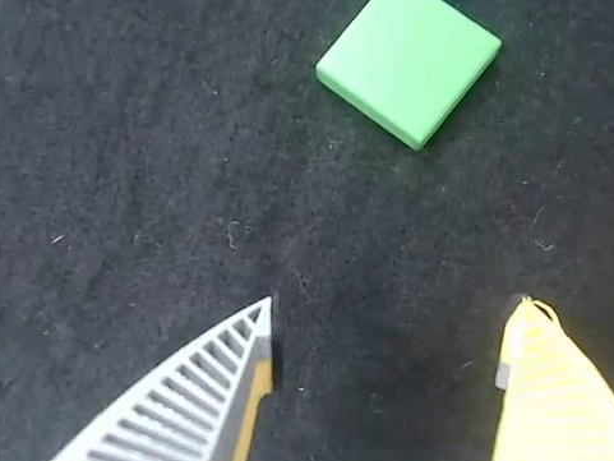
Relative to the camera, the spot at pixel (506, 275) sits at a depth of 15 centimeters.
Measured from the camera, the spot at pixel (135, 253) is 16 centimeters away.
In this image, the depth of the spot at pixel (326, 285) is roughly 15 centimeters.
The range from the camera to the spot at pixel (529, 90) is 16 centimeters.
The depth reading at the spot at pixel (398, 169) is 16 centimeters.
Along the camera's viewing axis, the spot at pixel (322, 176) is 16 centimeters out.
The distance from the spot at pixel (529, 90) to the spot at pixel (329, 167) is 6 centimeters.
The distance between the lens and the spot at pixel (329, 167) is 16 centimeters.
